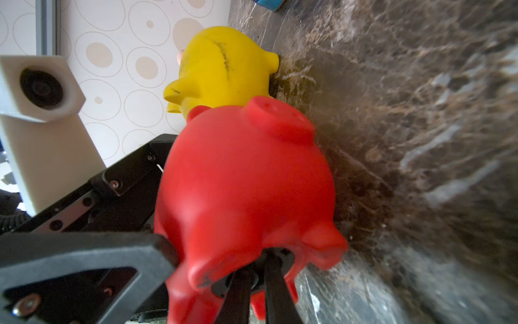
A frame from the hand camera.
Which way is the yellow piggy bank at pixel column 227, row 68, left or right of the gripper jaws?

Left

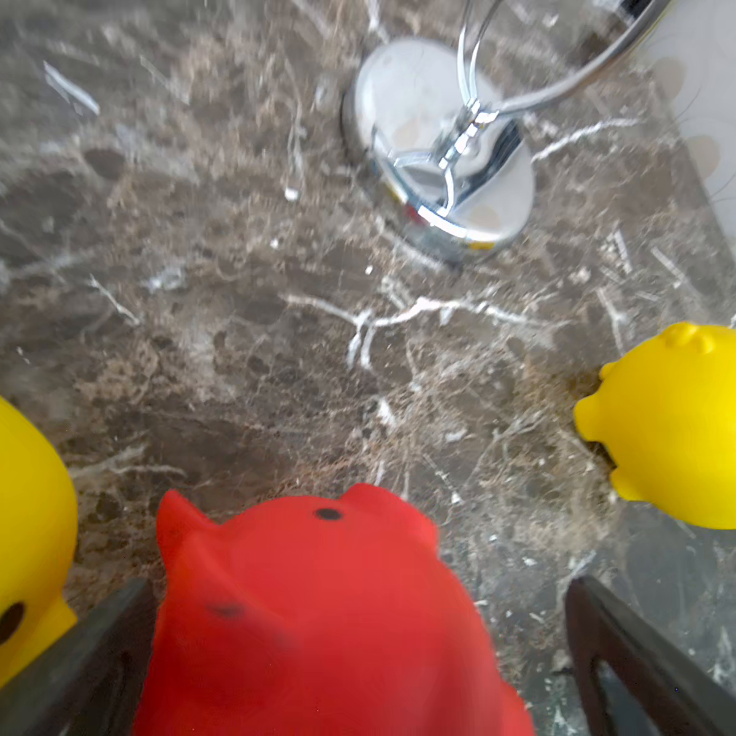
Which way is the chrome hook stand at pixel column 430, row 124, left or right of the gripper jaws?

Right

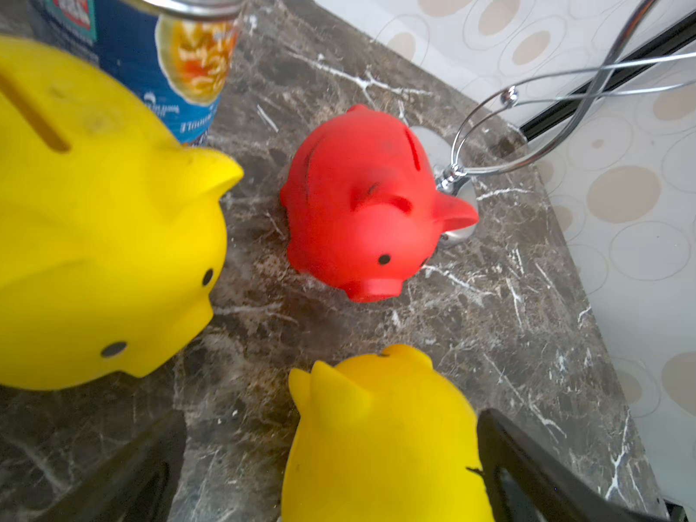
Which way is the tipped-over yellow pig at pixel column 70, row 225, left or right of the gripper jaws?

Left

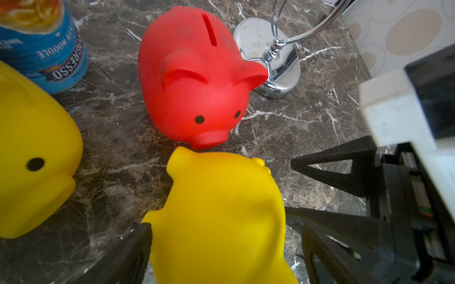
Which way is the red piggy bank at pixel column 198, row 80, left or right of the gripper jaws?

Left

